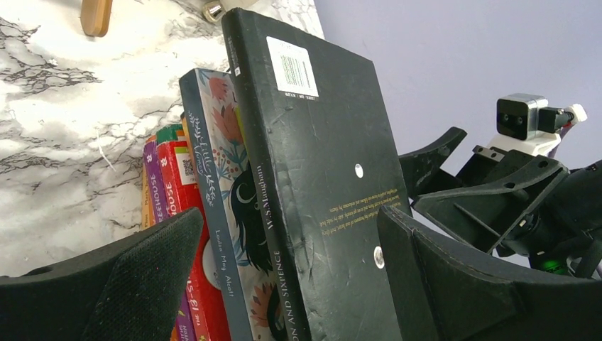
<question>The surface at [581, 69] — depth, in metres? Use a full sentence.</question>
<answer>The depth of the surface at [581, 69] is 0.553 m.</answer>
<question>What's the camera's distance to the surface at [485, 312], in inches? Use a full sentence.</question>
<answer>In this image, the depth of the surface at [485, 312] is roughly 2.5 in.</answer>
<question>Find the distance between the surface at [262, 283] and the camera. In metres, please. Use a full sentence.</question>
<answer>The camera is separated from the surface at [262, 283] by 0.195 m.</answer>
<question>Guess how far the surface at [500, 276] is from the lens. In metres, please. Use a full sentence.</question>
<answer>Measured from the camera, the surface at [500, 276] is 0.064 m away.</answer>
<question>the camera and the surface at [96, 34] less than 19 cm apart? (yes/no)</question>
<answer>No</answer>
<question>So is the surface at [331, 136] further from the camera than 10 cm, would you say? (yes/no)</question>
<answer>Yes</answer>
